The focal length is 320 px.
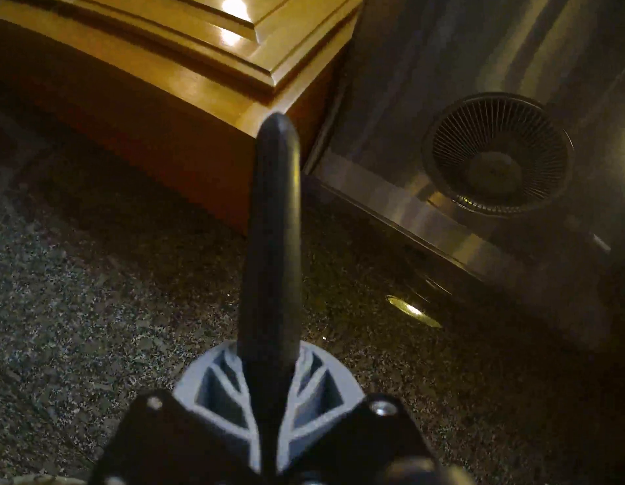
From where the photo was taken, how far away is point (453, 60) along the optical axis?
1.262 ft

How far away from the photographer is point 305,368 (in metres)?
0.096

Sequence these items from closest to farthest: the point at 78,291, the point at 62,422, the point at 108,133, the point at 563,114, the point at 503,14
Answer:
the point at 503,14 → the point at 563,114 → the point at 62,422 → the point at 78,291 → the point at 108,133

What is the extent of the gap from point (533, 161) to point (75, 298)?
2.446 feet

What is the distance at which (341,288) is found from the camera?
587 mm

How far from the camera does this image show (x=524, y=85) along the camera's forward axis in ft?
1.190

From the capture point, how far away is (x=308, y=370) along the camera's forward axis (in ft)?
0.317

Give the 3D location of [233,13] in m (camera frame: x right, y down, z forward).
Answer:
(-0.098, -0.301, 0.386)

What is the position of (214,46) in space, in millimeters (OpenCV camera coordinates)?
(-112, -236, 357)

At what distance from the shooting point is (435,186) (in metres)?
0.546

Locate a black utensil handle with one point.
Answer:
(274,225)

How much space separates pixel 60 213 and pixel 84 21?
0.354 m

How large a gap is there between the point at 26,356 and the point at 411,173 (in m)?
0.730

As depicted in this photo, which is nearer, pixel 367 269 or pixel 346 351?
pixel 346 351

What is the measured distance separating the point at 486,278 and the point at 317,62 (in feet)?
1.532

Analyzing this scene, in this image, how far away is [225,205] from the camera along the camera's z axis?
1.718ft

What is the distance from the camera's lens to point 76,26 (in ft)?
1.217
